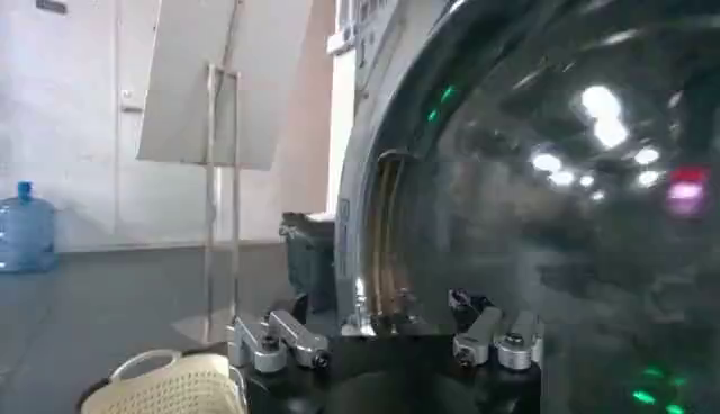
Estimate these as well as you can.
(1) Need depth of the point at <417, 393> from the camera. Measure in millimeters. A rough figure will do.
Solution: About 124 millimetres
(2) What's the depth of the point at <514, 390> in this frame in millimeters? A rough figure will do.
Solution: About 125 millimetres
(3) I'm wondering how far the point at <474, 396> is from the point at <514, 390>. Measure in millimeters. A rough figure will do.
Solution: About 14 millimetres
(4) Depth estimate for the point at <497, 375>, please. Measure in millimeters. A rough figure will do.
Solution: About 130 millimetres
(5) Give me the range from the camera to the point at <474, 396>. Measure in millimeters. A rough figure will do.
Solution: About 125 millimetres
